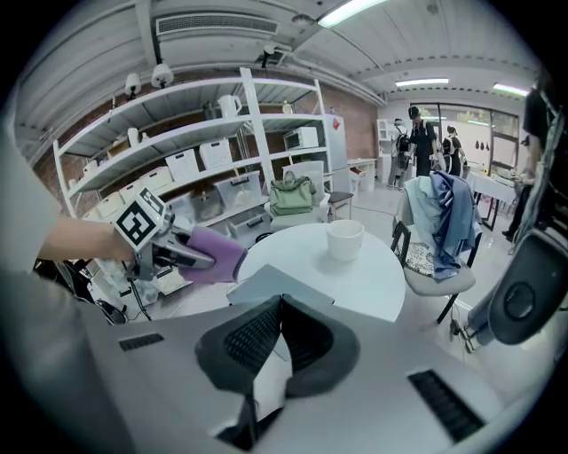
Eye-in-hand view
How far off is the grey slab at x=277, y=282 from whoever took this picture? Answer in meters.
Its depth is about 0.33 m.
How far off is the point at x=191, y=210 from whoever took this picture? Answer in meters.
Its depth is about 1.06 m.
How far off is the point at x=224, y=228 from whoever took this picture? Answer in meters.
Its depth is about 1.25 m.
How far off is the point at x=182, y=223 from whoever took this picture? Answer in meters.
Its depth is about 0.98 m.
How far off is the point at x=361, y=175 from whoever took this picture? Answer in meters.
Its depth is about 2.18 m.
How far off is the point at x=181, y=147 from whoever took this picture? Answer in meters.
Its depth is about 1.21 m.
